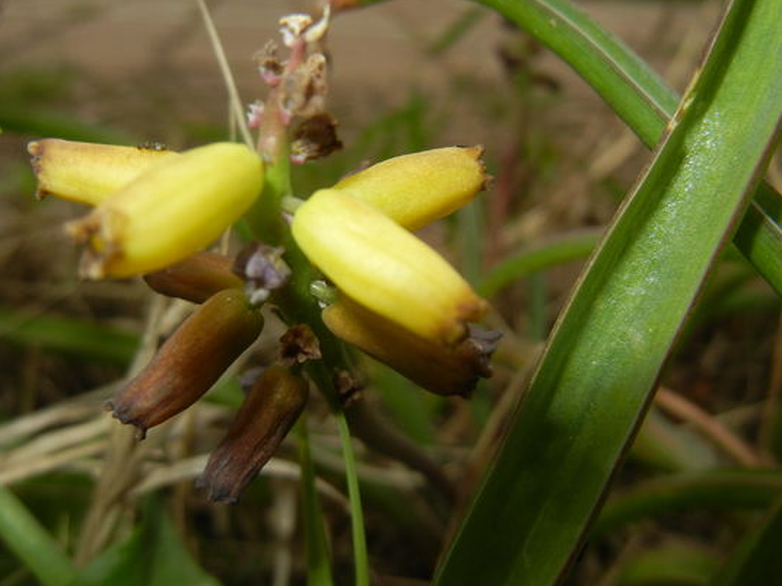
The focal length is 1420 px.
width across the flower cluster - 1.1 inches
the flower cluster depth value - 3.7 inches
